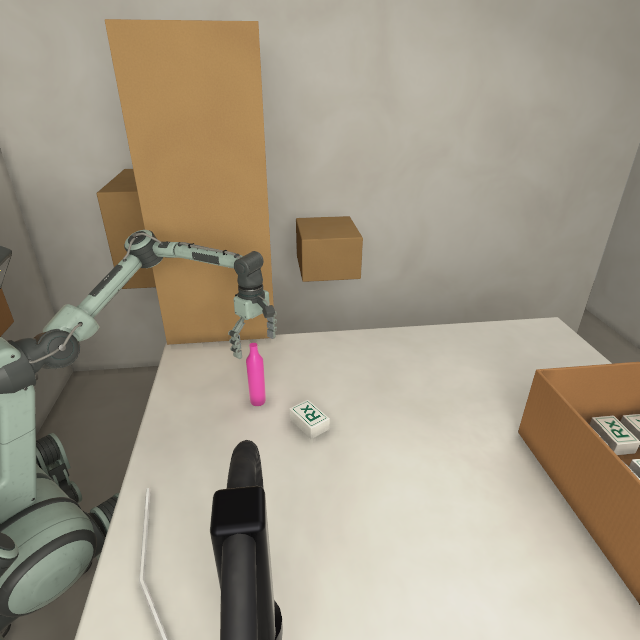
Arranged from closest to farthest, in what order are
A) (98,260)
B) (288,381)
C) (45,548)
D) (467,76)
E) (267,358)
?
(45,548) < (288,381) < (267,358) < (467,76) < (98,260)

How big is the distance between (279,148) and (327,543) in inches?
72.77

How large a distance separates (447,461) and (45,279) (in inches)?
88.70

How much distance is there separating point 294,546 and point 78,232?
202.4 centimetres

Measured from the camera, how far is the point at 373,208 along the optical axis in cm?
245.4

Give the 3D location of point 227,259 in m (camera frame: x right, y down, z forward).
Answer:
(-0.230, -0.150, 1.137)

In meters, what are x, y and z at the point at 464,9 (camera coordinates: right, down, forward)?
(0.647, -1.391, 2.053)

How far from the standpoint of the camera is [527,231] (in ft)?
8.648

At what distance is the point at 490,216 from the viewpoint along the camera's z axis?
256.1 centimetres

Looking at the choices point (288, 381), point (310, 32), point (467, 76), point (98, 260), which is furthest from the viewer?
point (98, 260)

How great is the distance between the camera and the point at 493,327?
1.723 m

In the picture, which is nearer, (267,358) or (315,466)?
(315,466)

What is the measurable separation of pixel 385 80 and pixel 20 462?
207.9 cm

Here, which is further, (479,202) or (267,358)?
(479,202)

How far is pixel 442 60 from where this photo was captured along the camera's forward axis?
214.3 cm

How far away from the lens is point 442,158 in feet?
7.771

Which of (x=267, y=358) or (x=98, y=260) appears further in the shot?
(x=98, y=260)

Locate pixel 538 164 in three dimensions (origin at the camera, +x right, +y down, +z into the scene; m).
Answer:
(1.168, -0.831, 2.448)

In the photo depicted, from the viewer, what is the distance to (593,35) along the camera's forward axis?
2.171 meters

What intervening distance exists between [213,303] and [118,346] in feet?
4.586

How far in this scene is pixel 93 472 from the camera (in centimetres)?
205.6

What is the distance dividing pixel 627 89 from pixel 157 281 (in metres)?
2.468

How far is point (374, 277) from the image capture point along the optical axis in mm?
2659
